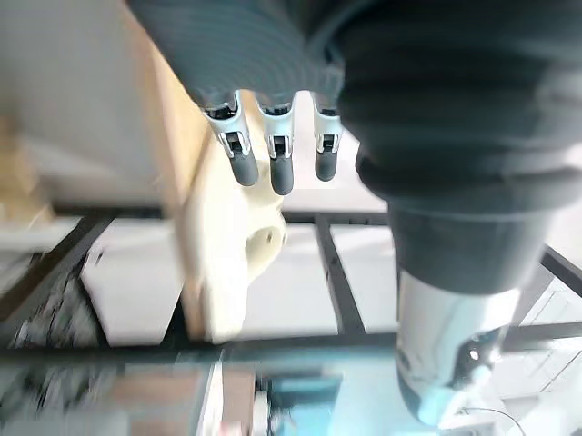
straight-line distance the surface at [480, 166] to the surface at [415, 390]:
6.7 cm.
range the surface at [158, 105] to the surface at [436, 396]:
17.2 cm.
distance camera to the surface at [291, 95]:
8.0 cm.
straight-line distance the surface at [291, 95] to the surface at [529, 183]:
6.1 cm.
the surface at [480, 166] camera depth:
4.8 cm.
